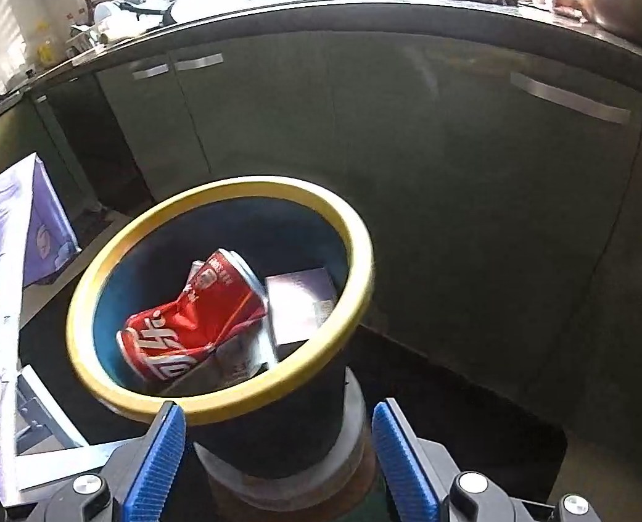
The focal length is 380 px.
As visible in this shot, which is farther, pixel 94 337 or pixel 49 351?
pixel 49 351

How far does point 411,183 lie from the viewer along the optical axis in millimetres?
570

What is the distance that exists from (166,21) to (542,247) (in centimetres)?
98.6

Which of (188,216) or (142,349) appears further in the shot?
(188,216)

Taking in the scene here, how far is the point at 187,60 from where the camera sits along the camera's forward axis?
649mm

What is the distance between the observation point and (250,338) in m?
0.277

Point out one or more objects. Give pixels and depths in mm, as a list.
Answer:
- purple box (300, 305): 309 mm
- crushed red cola can (190, 323): 262 mm

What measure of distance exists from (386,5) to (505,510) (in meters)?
0.498

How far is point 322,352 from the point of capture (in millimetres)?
198

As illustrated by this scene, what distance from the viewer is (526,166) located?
16.77 inches

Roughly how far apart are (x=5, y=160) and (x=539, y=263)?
6.646 feet

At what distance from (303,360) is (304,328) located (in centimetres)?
9.7

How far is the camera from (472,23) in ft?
1.137

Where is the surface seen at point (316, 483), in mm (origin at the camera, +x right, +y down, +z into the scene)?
(1, 247, 373)

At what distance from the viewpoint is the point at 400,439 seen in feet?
0.296

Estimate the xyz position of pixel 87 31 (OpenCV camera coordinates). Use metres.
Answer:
(-0.895, -1.000, 1.133)

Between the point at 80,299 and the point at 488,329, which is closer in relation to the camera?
the point at 80,299

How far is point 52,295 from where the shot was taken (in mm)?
1305
